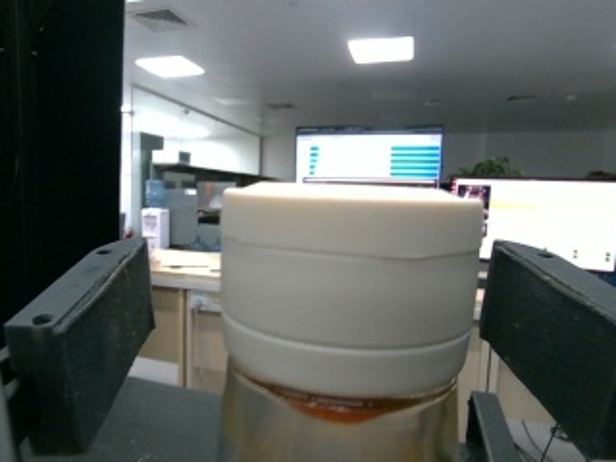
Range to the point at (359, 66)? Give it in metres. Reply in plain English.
Around 4.2 meters.
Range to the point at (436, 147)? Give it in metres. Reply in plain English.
Around 4.4 meters.
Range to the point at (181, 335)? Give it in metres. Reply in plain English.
Around 1.6 meters.
